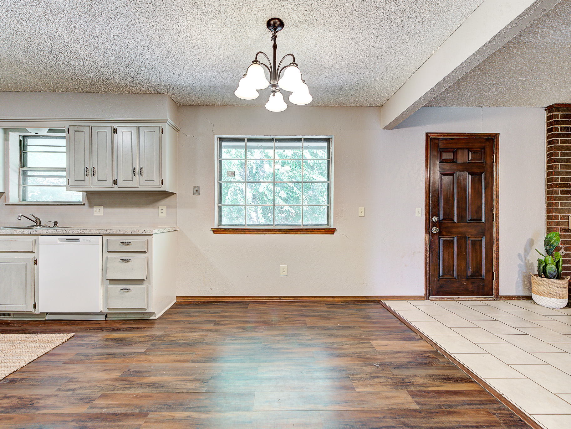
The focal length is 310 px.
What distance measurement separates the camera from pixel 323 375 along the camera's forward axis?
1.91 m

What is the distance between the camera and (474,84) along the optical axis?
3.02 metres

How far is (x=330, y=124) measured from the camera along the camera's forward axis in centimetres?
363

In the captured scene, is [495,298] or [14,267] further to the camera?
[495,298]

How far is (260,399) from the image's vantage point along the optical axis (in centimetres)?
165

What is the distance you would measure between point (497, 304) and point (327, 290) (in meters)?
1.87

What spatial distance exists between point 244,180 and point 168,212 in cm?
96

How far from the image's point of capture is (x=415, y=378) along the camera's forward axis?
1.89m

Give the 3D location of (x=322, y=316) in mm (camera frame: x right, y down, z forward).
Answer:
(361, 1005, 3036)

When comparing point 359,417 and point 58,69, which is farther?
point 58,69

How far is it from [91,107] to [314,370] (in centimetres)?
328

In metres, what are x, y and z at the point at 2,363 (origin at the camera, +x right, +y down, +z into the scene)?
(-1.88, 0.99, 1.96)

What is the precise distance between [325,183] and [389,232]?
3.12 feet

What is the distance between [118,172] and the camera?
10.3ft

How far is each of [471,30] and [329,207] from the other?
2.14m

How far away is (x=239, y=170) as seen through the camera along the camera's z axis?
3676 mm

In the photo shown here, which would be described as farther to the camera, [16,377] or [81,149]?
[81,149]

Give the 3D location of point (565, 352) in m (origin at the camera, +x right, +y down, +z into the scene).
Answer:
(2.02, 0.99, 2.28)

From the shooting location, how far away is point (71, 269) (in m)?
2.79

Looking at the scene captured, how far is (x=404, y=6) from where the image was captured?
73.9 inches

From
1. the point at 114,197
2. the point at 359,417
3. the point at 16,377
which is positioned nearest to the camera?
the point at 359,417

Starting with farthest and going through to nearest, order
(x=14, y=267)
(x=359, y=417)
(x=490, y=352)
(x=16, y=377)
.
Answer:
(x=14, y=267), (x=490, y=352), (x=16, y=377), (x=359, y=417)

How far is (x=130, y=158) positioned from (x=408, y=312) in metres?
3.29
